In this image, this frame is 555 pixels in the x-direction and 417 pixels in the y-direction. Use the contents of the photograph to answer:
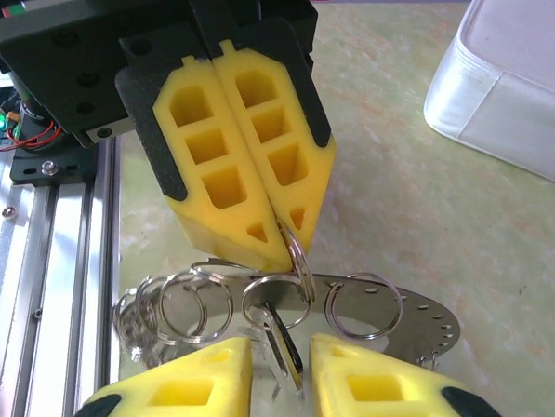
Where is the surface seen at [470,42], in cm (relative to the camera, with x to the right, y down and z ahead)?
(19.7, -16.9, 36.8)

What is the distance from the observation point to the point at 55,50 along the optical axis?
0.328ft

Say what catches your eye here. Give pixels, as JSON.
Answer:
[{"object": "perforated plate", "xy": [429, 317]}, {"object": "key", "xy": [284, 345]}]

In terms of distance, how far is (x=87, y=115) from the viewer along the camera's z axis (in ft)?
0.416

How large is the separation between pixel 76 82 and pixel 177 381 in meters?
0.095

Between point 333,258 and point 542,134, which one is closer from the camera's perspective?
point 333,258

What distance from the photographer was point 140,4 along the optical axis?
0.331 feet

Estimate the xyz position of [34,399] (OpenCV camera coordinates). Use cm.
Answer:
(-15.7, 12.4, 23.0)

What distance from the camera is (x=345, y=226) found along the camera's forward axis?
1.090 feet

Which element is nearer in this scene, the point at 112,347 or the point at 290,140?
the point at 290,140

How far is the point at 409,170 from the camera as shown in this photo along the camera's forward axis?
1.255 feet

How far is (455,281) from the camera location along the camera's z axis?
0.312m

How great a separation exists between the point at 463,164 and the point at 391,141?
0.081 meters

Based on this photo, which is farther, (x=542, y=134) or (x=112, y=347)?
(x=542, y=134)

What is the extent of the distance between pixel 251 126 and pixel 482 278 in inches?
11.69

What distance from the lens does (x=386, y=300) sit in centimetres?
12.6

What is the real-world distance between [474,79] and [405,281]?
8.58 inches

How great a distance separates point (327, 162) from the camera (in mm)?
106
